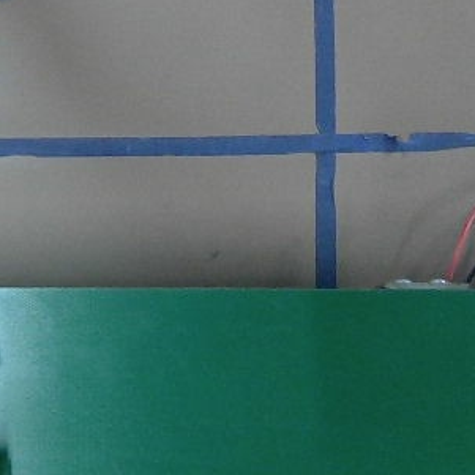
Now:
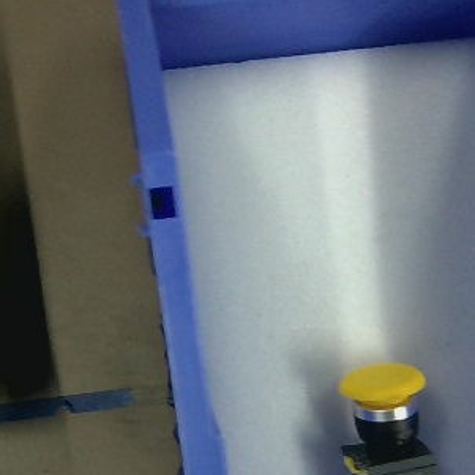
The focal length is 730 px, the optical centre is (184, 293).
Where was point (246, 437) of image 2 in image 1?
out of view
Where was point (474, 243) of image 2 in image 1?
out of view
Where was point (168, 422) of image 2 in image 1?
out of view
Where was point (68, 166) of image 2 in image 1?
out of view
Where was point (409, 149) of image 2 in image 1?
out of view
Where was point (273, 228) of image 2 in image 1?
out of view
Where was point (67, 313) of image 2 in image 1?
out of view
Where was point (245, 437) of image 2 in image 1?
out of view
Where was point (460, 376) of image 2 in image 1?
out of view
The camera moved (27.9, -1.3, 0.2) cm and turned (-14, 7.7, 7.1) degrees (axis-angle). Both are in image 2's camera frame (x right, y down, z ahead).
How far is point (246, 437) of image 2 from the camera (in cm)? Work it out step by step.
Match in image 1: out of view, so can't triangulate
Depth ≈ 35.9 cm
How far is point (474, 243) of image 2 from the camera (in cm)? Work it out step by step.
Match in image 1: out of view, so can't triangulate
Depth ≈ 35.4 cm
